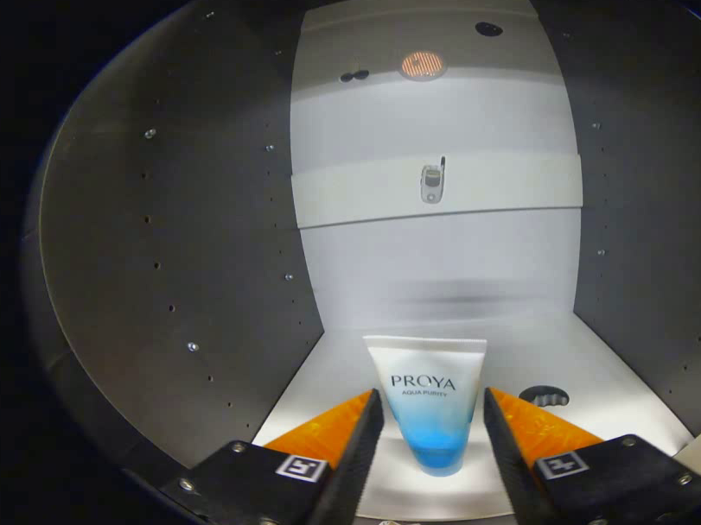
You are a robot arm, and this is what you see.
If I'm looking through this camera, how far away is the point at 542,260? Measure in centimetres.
about 27.8 centimetres
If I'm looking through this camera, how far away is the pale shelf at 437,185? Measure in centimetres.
about 29.4 centimetres
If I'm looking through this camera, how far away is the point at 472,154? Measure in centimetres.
about 27.3 centimetres
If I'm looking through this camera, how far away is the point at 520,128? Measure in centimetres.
about 24.7 centimetres
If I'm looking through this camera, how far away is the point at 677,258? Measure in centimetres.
about 9.7 centimetres
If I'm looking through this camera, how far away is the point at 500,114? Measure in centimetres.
about 25.1 centimetres
